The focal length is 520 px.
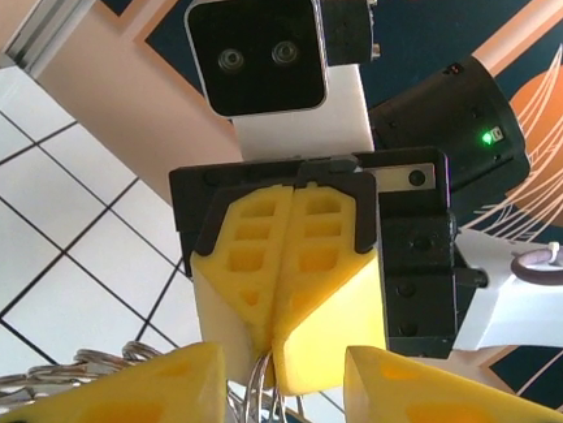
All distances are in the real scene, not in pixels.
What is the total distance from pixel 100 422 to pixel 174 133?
66.1 centimetres

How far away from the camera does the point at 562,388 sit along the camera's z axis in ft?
2.680

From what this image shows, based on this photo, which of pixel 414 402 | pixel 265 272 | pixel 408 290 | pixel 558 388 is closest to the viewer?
pixel 414 402

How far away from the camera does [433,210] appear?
18.9 centimetres

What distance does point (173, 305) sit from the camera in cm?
53.4

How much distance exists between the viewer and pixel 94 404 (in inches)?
2.82

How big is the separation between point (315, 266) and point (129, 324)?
37.9 centimetres

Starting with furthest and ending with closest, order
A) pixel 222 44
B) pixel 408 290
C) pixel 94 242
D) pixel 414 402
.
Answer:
pixel 94 242
pixel 408 290
pixel 222 44
pixel 414 402

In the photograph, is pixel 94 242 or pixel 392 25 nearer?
pixel 94 242

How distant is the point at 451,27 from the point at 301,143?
509mm

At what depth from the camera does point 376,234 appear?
0.137 m

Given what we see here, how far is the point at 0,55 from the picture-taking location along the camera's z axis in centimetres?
61.8

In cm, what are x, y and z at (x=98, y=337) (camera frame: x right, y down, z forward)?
(-15.3, 10.5, 43.3)

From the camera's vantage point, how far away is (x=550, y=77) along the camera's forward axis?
63.1 cm

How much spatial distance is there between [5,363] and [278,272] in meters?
0.310

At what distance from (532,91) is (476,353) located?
40.4 cm

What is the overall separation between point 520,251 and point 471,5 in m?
0.402

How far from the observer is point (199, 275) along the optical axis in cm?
13.6

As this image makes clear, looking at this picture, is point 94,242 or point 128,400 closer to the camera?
point 128,400

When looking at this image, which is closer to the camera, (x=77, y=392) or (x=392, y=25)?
(x=77, y=392)

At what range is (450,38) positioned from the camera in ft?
2.046

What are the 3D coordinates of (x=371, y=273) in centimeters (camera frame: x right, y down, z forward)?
(2.2, 1.5, 12.9)

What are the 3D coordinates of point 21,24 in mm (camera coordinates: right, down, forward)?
(-325, -234, 622)
